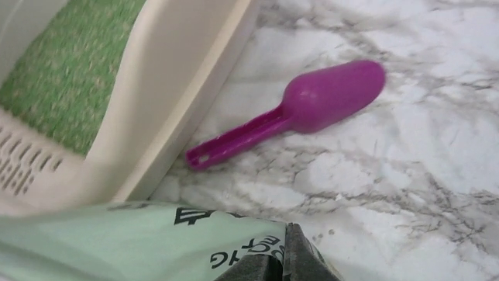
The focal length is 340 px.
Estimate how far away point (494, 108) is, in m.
0.35
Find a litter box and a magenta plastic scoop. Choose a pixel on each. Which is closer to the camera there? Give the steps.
Litter box: at (32, 177), depth ≈ 29.6 cm
Magenta plastic scoop: at (329, 92), depth ≈ 33.7 cm
Depths: 29.6 < 33.7
Closer to the camera: litter box
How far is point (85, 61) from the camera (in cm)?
38.9
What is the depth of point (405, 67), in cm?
37.0
